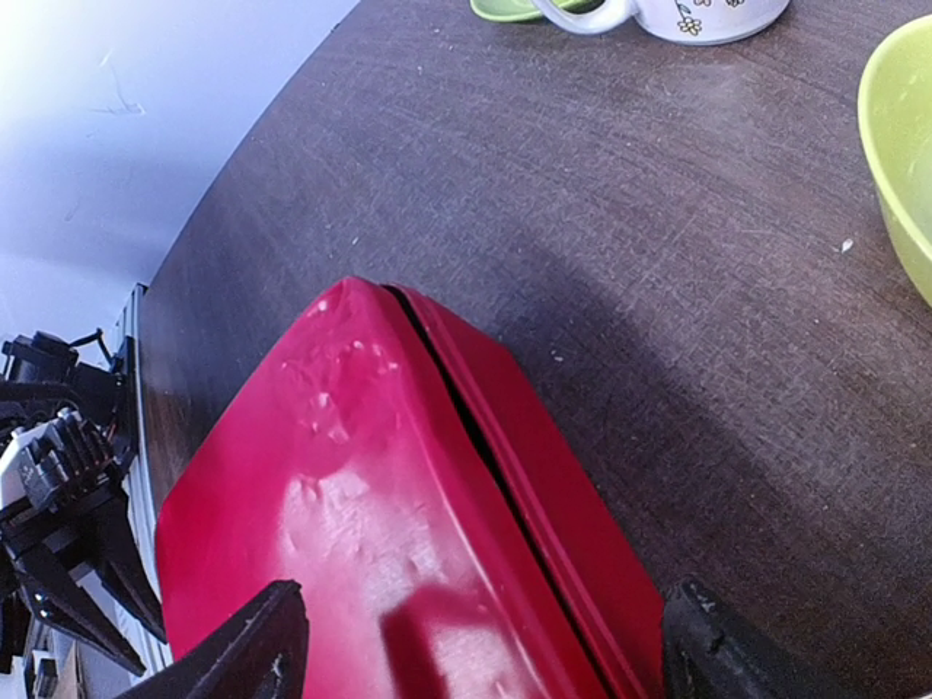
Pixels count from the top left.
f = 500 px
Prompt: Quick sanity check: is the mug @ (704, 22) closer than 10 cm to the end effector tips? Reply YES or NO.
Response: NO

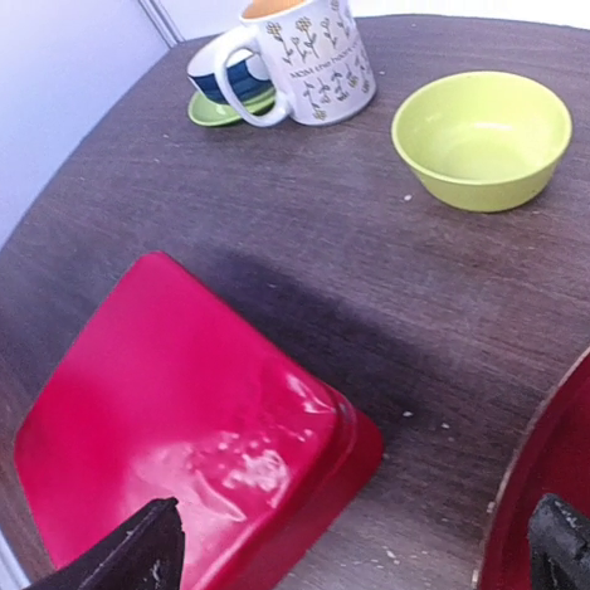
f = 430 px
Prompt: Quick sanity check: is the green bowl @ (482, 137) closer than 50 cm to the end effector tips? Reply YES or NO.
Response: YES

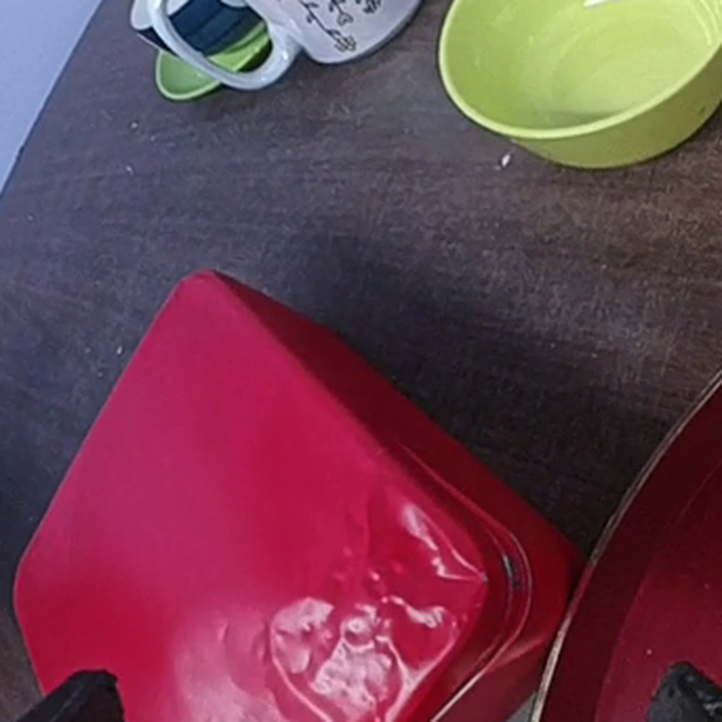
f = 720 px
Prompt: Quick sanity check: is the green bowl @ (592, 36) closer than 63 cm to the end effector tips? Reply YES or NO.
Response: YES

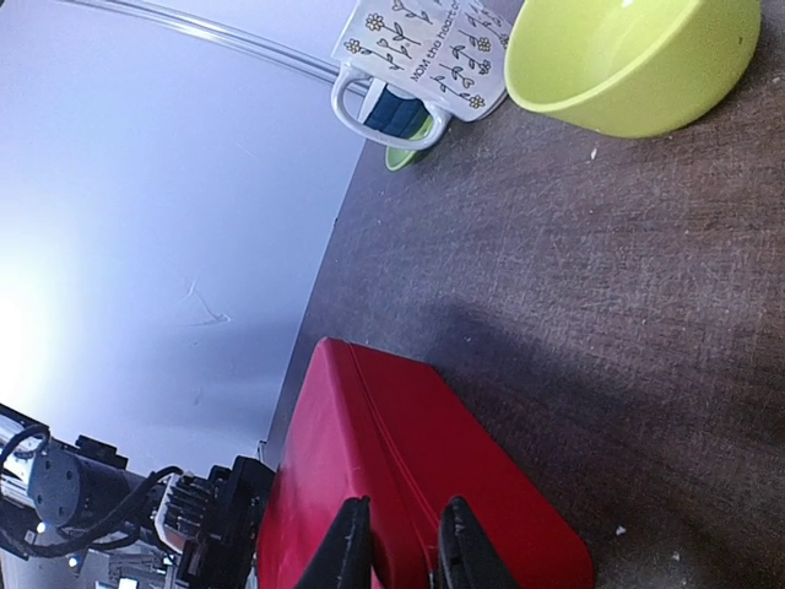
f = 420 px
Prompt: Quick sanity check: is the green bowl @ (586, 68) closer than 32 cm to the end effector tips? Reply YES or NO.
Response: YES

